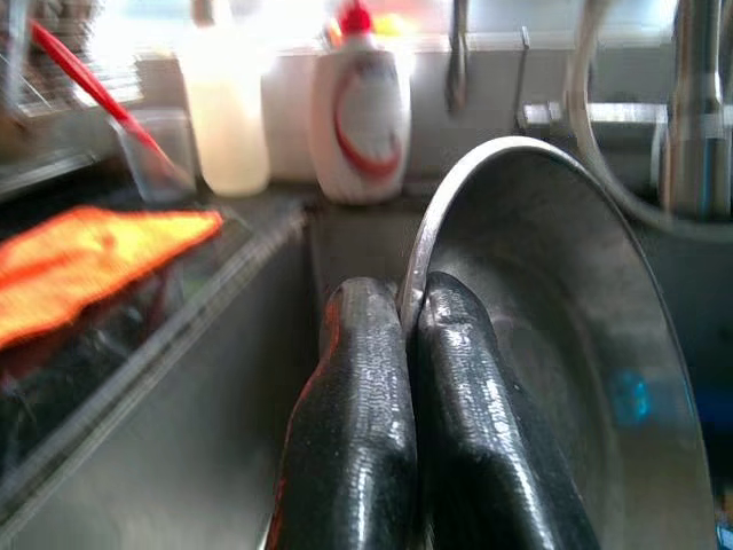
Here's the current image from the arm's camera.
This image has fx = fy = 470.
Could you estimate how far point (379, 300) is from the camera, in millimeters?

82

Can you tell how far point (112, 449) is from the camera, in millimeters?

197

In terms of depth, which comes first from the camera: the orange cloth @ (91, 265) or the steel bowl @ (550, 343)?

steel bowl

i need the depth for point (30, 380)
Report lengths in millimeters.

209

